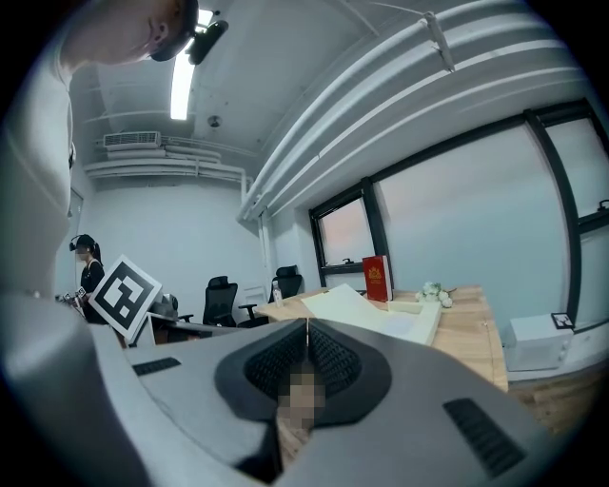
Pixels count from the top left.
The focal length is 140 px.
How much distance separates the camera from the white box at (x=421, y=320)?
Answer: 1.2 ft
What's the 3D distance the white box at (x=421, y=320) to the surface at (x=202, y=316)?
Answer: 8.7 ft
Quick one: depth of the red book at (x=376, y=279)?
Answer: 2.6 ft
